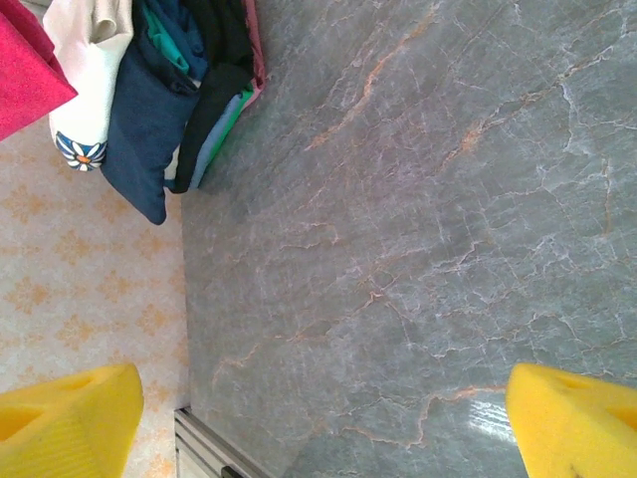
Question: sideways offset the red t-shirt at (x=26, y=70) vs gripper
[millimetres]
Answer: 249 millimetres to the left

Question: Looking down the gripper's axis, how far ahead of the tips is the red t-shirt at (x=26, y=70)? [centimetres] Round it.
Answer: 28 centimetres

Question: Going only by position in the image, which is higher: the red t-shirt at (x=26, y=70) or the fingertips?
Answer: the red t-shirt at (x=26, y=70)

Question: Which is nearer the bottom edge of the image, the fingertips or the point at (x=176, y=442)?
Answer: the point at (x=176, y=442)

